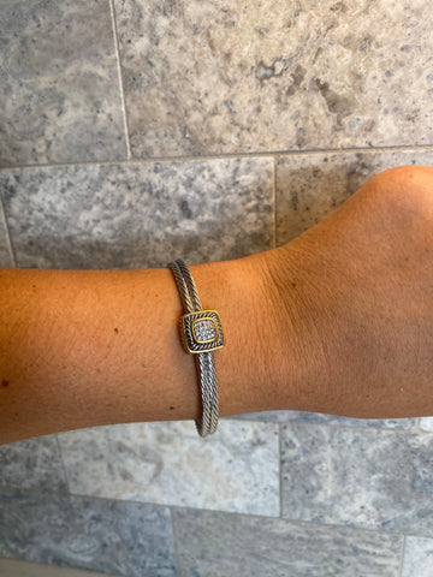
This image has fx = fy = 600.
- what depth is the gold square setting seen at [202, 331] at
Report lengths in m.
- 0.205 meters.
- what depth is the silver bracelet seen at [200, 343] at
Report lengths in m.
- 0.205 meters.
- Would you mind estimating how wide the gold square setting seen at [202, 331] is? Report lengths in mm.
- 14 millimeters.
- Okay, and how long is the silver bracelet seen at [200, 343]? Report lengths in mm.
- 61 millimeters.
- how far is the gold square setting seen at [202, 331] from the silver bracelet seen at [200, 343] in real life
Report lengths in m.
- 0.004 meters.
